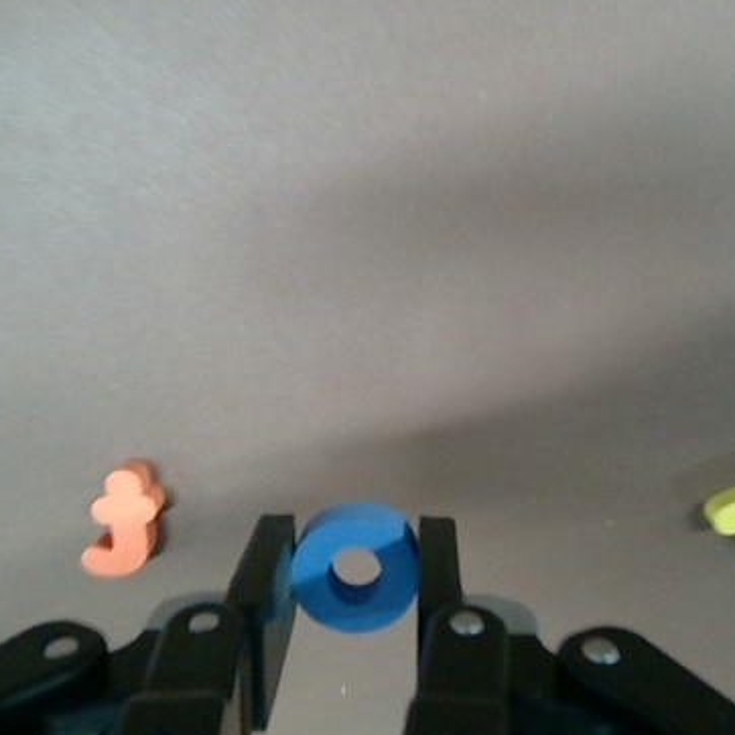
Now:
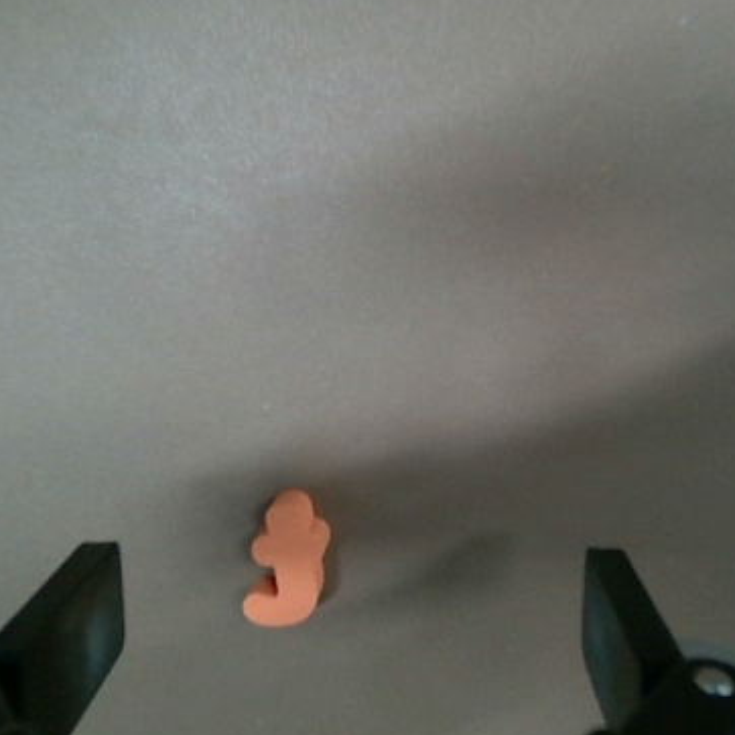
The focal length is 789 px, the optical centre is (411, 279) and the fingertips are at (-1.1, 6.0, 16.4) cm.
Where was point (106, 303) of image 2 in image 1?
out of view
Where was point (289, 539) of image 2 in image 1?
[126, 501]
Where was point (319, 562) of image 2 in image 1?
[152, 524]
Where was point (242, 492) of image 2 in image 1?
[89, 459]
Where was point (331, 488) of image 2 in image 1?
[170, 460]
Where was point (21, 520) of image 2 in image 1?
out of view
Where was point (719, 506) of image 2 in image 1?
[492, 491]
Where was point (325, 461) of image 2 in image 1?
[166, 437]
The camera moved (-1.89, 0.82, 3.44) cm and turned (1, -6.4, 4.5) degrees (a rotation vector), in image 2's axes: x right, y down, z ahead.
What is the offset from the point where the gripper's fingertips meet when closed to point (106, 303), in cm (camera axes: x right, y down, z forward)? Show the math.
Match in image 1: out of view, so can't triangulate
Depth by eye ≈ 17.9 cm
Right of the camera = (x - centre x) · depth / focal length = (106 - 411) · 17.9 / 789 = -6.9 cm
Down from the camera = (y - centre y) · depth / focal length = (303 - 279) · 17.9 / 789 = 0.5 cm
Offset = (right, down, depth) - fingertips = (-6.9, 0.5, 17.9) - (-1.1, 6.0, 16.4) = (-5.8, -5.5, 1.5) cm
Would closing now pinch that exact spot? no
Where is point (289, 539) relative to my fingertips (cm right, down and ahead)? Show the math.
Match in image 1: (126, 501)
Lens distortion: small
Corrected for the turn = (126, 501) rotated by (-1, 6.4, -4.5) degrees = (239, 526)
Shift in x = 239 - 289 = -50 px
Pixels from centre = 239 - 411 = -172 px
Depth = (focal length · move right - pixels from centre · move ahead) / shift = (789 · (-1.89) - (-172) · 3.44) / (-50) = (-1491.21 - (-591.68)) / (-50) = -899.53 / (-50) = 18.0 cm
Right of the camera = (x - centre x) · depth / focal length = (289 - 411) · 18.0 / 789 = -2.8 cm
Down from the camera = (y - centre y) · depth / focal length = (539 - 279) · 18.0 / 789 = 5.9 cm
Offset = (right, down, depth) - fingertips = (-2.8, 5.9, 18.0) - (-1.1, 6.0, 16.4) = (-1.7, -0.1, 1.6) cm
Would closing now pinch that exact spot? no
